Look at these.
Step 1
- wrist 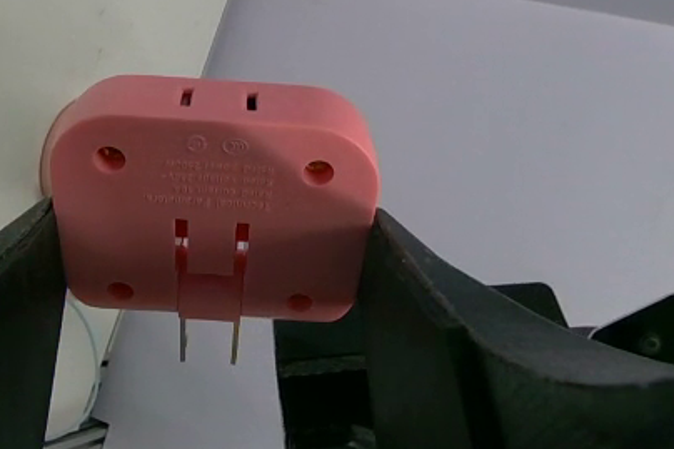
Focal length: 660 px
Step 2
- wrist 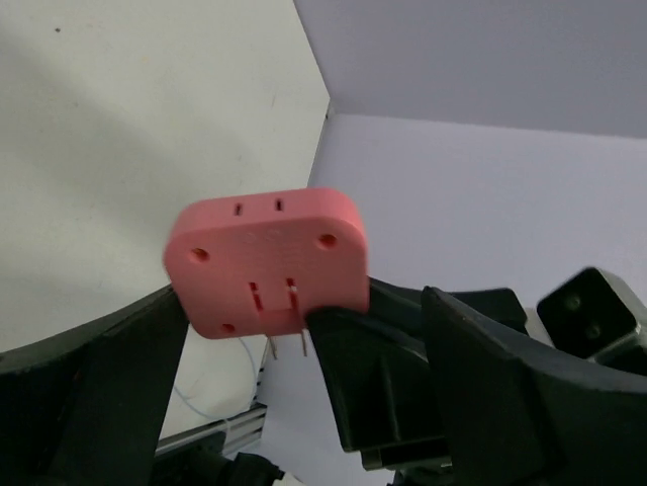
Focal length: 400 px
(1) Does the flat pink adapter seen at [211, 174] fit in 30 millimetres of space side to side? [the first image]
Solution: no
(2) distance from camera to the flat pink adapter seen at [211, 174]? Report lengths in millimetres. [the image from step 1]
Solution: about 123 millimetres
